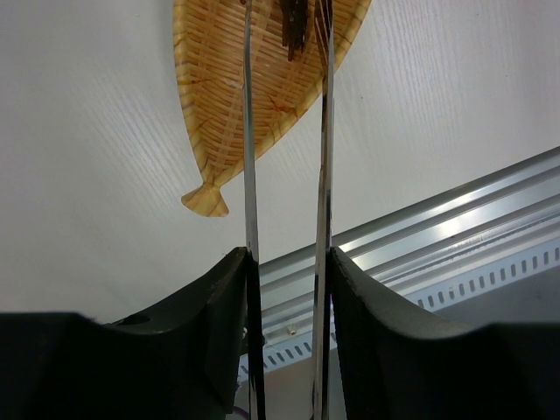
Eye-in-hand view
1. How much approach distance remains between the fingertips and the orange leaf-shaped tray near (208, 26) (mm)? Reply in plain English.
Ignoring sideways offset, the orange leaf-shaped tray is ahead of the fingertips along the gripper's axis by 138 mm.
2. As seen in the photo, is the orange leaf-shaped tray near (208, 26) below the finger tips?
No.
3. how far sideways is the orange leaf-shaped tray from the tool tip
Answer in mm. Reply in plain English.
Lining my fingers up with the orange leaf-shaped tray takes a sideways move of 49 mm left.
